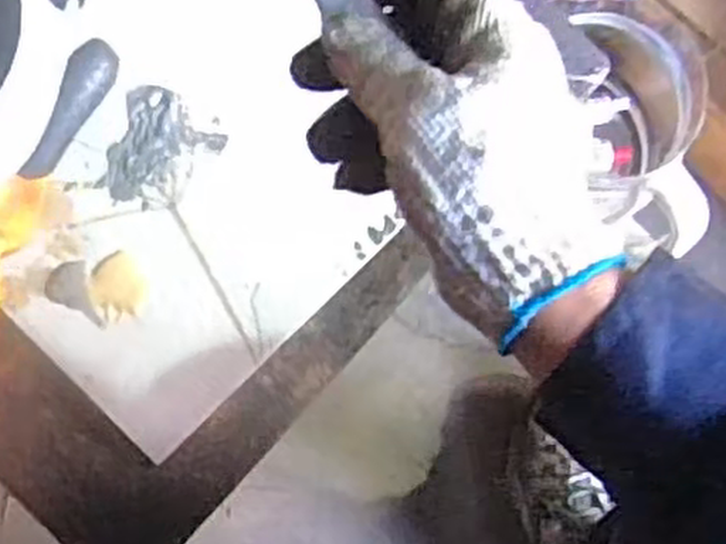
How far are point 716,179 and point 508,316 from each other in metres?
0.680

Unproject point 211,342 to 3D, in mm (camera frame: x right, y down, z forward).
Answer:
(-86, 40, 529)

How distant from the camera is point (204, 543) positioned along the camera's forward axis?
77.6 centimetres

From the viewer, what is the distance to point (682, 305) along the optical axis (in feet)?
0.960

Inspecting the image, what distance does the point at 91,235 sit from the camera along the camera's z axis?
0.538m

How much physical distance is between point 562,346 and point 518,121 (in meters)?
0.071

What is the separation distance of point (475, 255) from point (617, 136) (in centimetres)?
64.3

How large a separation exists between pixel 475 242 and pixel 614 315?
48 mm

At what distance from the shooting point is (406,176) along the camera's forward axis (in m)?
0.304

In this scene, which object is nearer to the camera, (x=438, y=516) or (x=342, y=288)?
(x=342, y=288)

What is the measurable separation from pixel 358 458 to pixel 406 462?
44 millimetres

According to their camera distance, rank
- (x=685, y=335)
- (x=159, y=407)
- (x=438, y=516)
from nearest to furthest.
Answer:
(x=685, y=335), (x=159, y=407), (x=438, y=516)

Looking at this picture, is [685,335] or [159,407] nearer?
[685,335]

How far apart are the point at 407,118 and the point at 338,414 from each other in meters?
0.552

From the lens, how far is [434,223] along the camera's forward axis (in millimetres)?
300

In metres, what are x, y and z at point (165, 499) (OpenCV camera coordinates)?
(-0.111, 0.128, 0.514)

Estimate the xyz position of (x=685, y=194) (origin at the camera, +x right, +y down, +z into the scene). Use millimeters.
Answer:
(246, -57, 735)

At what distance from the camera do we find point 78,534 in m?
0.516

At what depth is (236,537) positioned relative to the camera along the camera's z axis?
78.0 centimetres

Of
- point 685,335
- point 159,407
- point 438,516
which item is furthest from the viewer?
point 438,516

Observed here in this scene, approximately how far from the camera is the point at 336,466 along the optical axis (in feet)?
2.673

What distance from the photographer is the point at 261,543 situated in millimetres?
782

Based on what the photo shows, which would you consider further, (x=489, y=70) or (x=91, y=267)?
(x=91, y=267)
